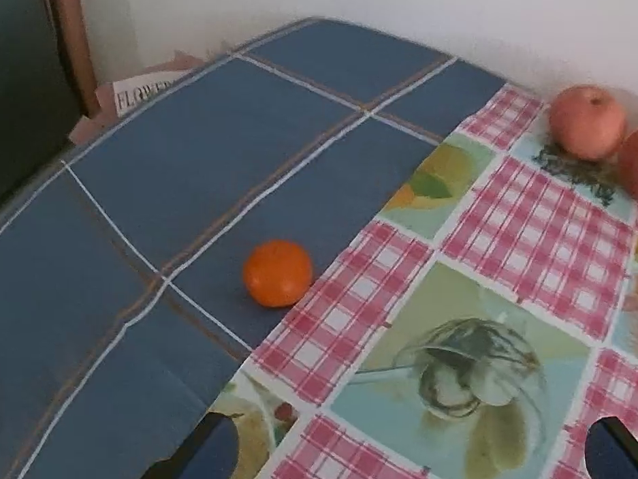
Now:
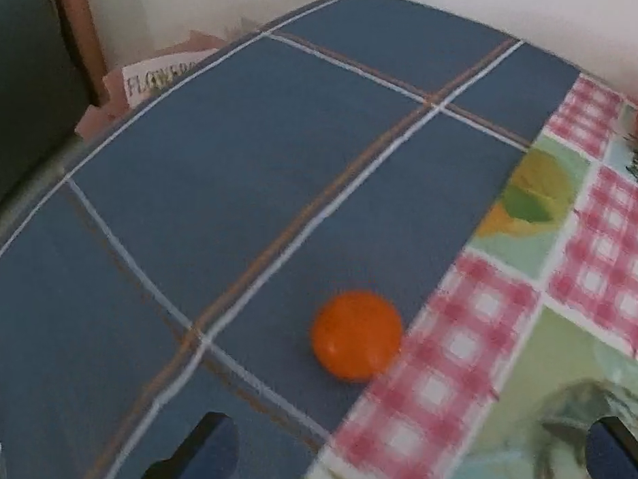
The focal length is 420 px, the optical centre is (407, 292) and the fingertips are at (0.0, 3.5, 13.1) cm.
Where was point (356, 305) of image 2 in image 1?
[277, 248]
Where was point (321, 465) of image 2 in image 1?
[242, 372]
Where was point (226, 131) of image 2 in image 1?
[197, 133]
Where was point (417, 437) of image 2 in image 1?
[319, 354]
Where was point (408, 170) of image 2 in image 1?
[336, 161]
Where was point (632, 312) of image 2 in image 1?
[518, 267]
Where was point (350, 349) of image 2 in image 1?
[269, 281]
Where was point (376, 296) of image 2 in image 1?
[294, 244]
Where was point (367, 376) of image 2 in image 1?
[282, 304]
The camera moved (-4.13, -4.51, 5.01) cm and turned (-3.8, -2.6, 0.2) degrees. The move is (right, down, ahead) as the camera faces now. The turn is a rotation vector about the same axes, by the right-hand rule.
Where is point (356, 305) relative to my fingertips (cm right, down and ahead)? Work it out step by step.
In image 1: (277, 248)
Lens distortion: small
With the camera's turn undone = (277, 248) rotated by (3.8, 2.6, -0.2) degrees = (296, 221)
Disparity in y = 221 - 305 = -84 px
Pixels from centre = 221 - 292 = -71 px
Depth = (focal length * move down - pixels from centre * move ahead) / disparity = (420 * (-4.51) - (-71) * 5.01) / (-84) = (-1894.2 - (-355.71)) / (-84) = -1538.49 / (-84) = 18.3 cm
Right of the camera = (x - centre x) * depth / focal length = (356 - 407) * 18.3 / 420 = -2.2 cm
Down from the camera = (y - centre y) * depth / focal length = (305 - 292) * 18.3 / 420 = 0.6 cm
From the fingertips = (right, down, depth) - fingertips = (-2.2, 0.6, 18.3) - (0.0, 3.5, 13.1) = (-2.2, -2.9, 5.2) cm
If I closed now, would that point be between the fingertips? no
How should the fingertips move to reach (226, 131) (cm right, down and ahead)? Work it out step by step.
In image 1: (197, 133)
Lens distortion: too large to triangulate
Depth ≈ 25.6 cm
Right of the camera ≈ -12.6 cm
Down from the camera ≈ -11.2 cm
From the fingertips = (right, down, depth) - fingertips = (-12.6, -11.2, 25.6) - (0.0, 3.5, 13.1) = (-12.6, -14.7, 12.5) cm
If I closed now, would that point be between the fingertips? no
